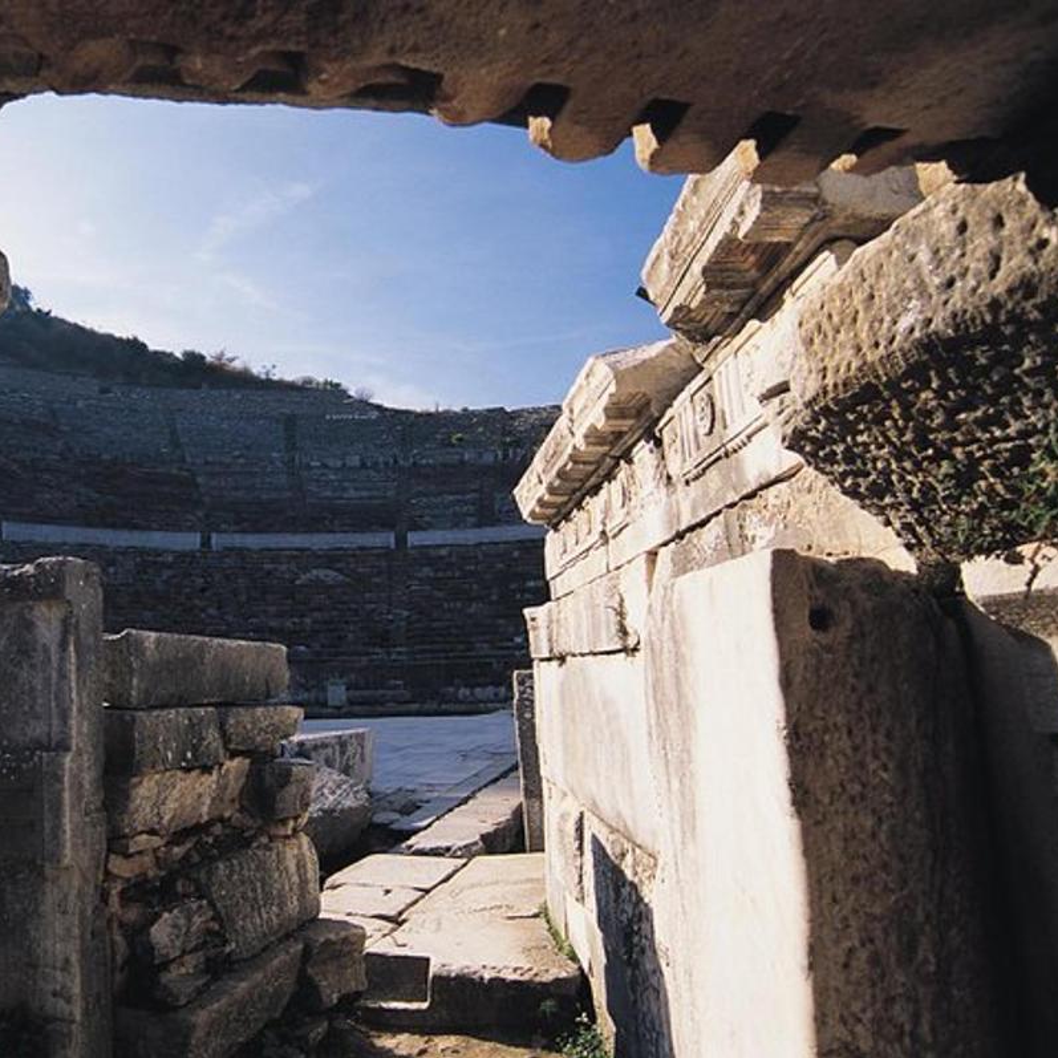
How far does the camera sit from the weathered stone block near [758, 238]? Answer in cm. Roughly 439.8 cm
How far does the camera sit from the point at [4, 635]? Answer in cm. Roughly 564.1 cm
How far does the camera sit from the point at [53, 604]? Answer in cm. Roughly 560.8 cm
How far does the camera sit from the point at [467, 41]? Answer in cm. Roughly 365.5 cm
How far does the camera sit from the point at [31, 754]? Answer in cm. Roughly 555.0 cm
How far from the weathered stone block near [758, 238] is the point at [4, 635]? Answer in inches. Roughly 147.6 in
